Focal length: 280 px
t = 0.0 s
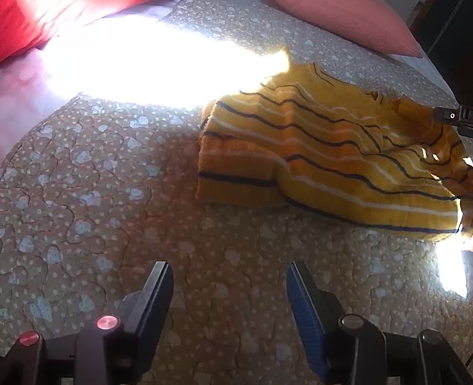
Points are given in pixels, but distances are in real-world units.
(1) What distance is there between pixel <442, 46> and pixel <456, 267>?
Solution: Just about 328 centimetres.
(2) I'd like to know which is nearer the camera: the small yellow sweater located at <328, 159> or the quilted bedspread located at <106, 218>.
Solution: Going with the quilted bedspread.
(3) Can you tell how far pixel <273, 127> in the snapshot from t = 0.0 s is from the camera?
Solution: Depth: 26 centimetres.
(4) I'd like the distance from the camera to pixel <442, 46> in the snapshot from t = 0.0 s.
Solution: The depth is 218 centimetres.
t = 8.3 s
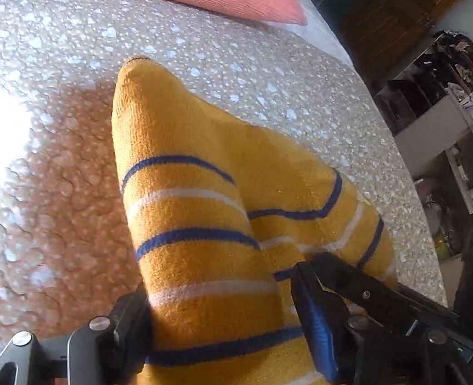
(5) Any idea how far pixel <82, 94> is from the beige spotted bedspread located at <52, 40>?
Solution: 10 centimetres
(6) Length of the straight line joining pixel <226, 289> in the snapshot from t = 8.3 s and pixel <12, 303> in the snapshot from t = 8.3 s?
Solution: That's roughly 16 centimetres.
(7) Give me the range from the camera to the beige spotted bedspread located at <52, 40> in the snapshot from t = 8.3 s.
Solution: It's roughly 23 centimetres from the lens.
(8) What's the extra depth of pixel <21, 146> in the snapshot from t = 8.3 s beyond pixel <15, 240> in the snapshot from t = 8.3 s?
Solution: Around 3 centimetres deeper.
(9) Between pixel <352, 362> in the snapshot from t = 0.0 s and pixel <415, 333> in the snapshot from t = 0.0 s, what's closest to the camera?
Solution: Pixel <352, 362> in the snapshot from t = 0.0 s is closer to the camera.
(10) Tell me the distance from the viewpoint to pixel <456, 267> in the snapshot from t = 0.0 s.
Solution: Close to 27 centimetres.
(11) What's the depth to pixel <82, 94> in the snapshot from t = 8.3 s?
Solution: Estimated at 23 centimetres.
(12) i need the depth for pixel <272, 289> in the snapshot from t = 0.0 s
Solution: It's 21 centimetres away.
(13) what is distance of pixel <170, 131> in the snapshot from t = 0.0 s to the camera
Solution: Roughly 27 centimetres.
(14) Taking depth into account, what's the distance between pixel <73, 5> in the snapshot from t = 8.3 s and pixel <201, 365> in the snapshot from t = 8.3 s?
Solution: Straight line: 43 centimetres.
